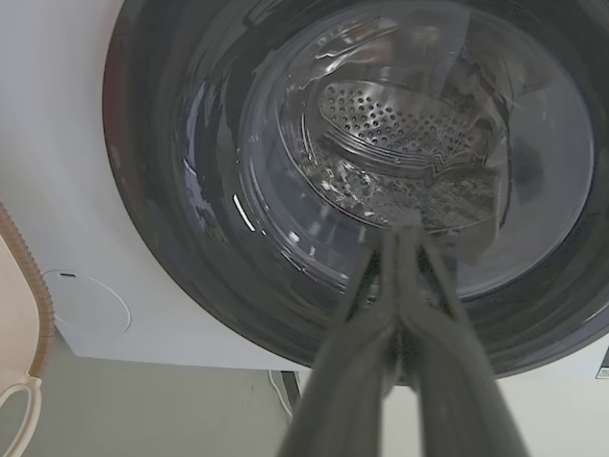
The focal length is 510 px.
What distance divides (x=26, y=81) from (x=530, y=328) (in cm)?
50.6

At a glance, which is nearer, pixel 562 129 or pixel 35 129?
pixel 562 129

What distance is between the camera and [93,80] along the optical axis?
451 mm

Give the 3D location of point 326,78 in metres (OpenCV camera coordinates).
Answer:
(0.016, -0.123, 0.409)

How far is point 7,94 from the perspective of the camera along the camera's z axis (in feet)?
1.596

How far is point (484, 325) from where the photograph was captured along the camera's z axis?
487 mm

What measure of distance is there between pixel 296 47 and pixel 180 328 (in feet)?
1.325

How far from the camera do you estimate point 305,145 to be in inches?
17.97

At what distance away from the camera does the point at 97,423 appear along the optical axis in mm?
815

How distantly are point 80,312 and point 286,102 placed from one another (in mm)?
421

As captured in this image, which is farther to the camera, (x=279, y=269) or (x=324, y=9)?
(x=279, y=269)

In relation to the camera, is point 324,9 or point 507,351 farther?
point 507,351

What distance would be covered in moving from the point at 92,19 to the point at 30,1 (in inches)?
1.99

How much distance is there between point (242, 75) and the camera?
39.9 centimetres

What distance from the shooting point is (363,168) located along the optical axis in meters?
0.462

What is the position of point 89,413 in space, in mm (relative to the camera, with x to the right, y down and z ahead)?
(-295, 255, 801)

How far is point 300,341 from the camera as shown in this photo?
52.5cm

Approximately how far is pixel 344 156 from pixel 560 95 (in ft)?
0.639

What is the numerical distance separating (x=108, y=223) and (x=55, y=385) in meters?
0.295

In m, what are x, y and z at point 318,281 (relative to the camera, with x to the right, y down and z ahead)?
(0.013, 0.050, 0.507)

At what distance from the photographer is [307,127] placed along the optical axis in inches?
17.51
